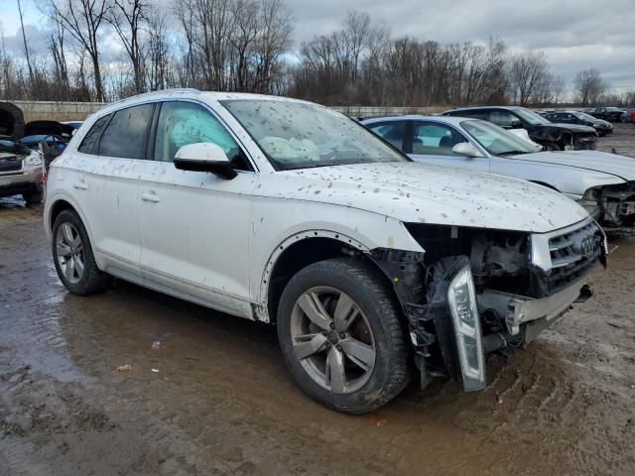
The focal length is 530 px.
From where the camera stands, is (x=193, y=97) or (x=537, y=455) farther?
(x=193, y=97)

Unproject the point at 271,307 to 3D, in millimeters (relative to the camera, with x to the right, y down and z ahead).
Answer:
(-290, 440, 3363)

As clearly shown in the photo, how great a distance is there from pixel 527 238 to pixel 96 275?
3764 millimetres

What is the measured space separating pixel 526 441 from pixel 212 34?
4871 centimetres

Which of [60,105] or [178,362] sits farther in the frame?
[60,105]

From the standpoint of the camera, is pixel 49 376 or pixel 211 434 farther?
pixel 49 376

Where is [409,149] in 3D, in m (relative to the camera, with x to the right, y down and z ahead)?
(1.33, -1.28, 7.73)

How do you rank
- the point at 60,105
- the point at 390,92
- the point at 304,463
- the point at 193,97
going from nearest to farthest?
the point at 304,463
the point at 193,97
the point at 60,105
the point at 390,92

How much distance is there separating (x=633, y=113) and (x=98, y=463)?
50.2m

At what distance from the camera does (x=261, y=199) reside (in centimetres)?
318

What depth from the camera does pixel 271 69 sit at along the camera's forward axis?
49750mm

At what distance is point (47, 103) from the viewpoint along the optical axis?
35.0m

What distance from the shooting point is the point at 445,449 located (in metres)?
2.72

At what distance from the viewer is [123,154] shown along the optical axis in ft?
14.4

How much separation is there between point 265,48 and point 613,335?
48.1 metres

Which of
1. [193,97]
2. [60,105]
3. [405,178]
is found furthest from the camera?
[60,105]

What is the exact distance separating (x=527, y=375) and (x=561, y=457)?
865 mm

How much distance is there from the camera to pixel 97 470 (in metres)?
2.57

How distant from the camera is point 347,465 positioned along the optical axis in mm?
2594

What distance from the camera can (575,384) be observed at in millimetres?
3350

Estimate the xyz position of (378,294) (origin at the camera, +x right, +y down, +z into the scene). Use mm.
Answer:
(314, 288, 2750)

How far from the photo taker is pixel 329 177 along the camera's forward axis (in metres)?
3.11

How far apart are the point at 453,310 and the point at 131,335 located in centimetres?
271
